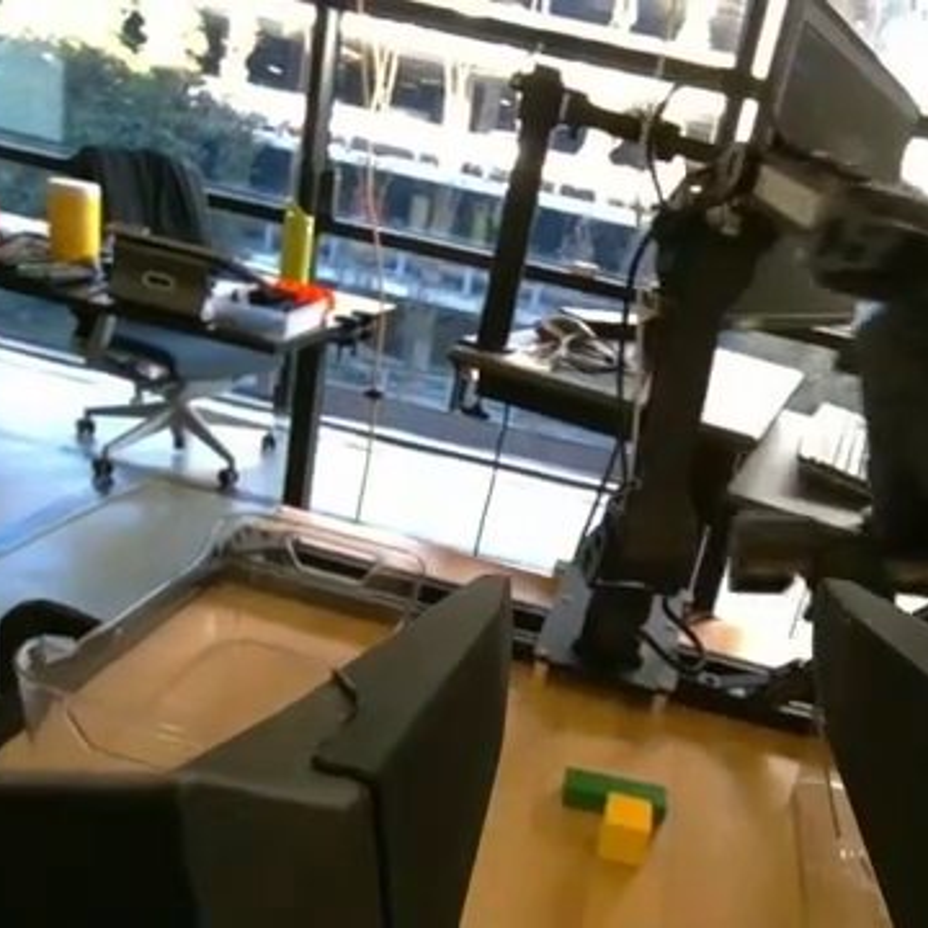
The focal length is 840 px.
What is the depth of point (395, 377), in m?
3.610
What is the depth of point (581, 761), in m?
0.648
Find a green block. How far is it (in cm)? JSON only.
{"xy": [591, 784], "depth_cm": 60.4}
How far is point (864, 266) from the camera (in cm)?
40.7
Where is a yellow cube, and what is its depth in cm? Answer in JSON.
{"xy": [625, 823], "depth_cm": 55.4}
